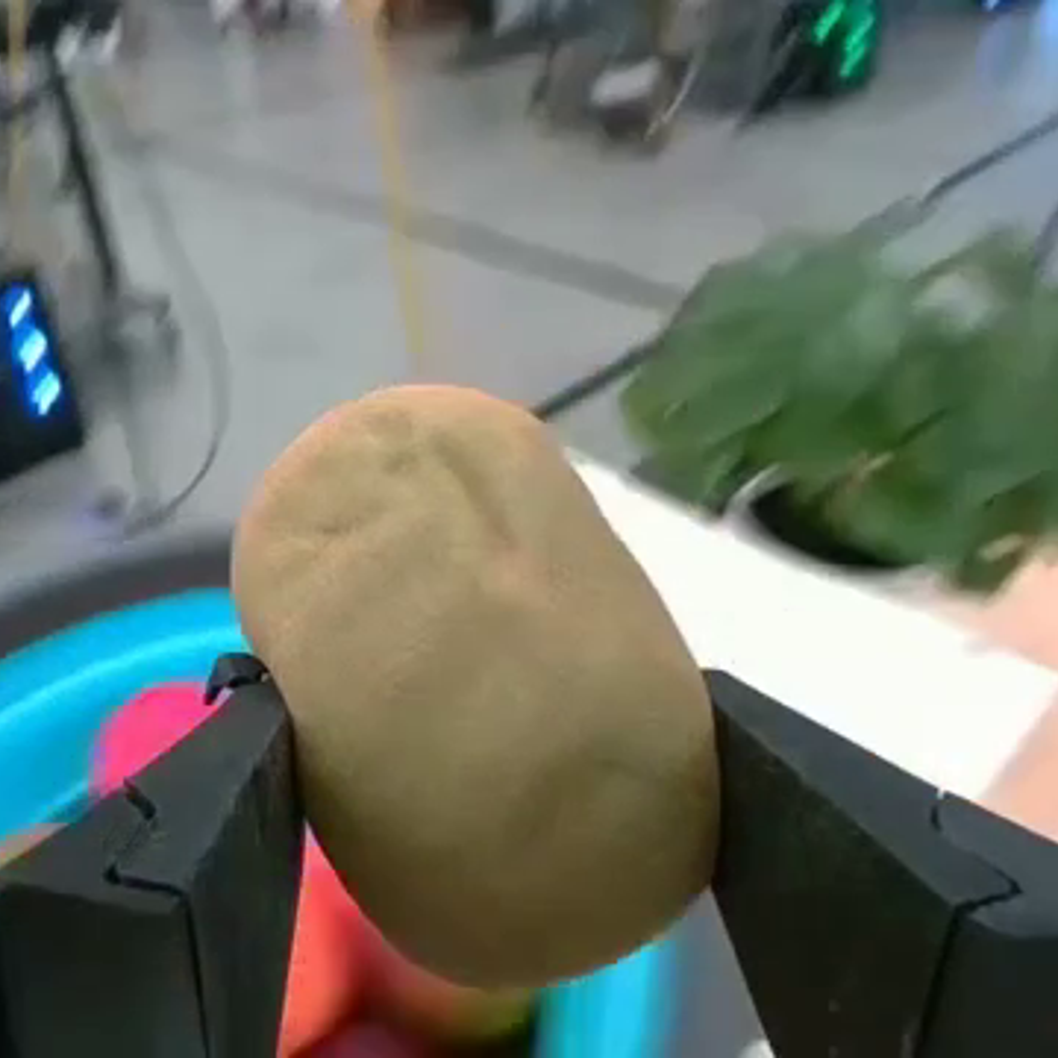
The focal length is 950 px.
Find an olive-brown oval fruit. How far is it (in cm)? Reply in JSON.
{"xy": [459, 630], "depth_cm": 9.2}
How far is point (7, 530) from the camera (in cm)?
220.7
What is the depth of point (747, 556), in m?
0.359
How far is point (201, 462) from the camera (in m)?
2.357
